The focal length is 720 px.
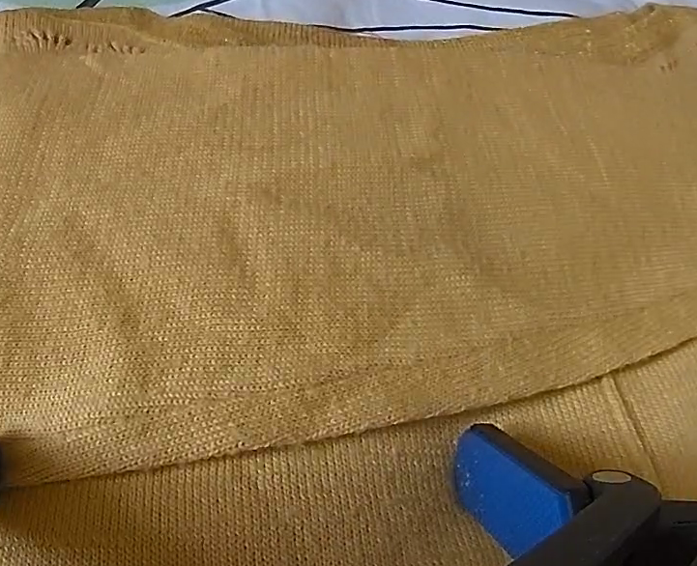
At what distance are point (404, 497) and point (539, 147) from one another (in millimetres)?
105

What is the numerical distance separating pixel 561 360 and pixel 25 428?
10.8cm

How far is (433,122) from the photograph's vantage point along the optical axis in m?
0.188

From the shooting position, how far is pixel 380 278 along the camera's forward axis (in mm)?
154

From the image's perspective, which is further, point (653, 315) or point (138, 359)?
point (653, 315)

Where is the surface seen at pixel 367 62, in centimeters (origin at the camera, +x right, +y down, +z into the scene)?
(0.7, -6.2, 19.9)

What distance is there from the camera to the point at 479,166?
18.0 centimetres

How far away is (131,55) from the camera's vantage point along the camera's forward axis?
0.189m

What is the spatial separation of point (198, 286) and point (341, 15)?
0.405 feet

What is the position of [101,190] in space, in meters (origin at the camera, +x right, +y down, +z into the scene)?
(-0.056, -0.021, 0.156)

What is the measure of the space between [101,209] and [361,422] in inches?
2.90

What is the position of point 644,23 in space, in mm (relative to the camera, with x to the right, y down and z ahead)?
(115, -95, 244)

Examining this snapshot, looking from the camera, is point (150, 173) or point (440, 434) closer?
point (440, 434)

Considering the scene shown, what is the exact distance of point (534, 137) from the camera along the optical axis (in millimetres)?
190

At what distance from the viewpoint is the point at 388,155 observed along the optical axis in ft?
0.582

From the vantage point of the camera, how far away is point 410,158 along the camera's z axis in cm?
17.8

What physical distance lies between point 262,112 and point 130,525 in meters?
0.108

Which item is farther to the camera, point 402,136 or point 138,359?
point 402,136

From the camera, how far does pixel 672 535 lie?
0.091 metres

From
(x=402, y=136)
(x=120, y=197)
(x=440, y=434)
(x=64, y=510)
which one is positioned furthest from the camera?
(x=402, y=136)

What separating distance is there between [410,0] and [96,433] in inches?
7.23

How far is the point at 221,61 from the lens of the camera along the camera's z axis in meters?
0.191

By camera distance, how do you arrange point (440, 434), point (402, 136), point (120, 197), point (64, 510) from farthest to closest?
point (402, 136), point (120, 197), point (440, 434), point (64, 510)
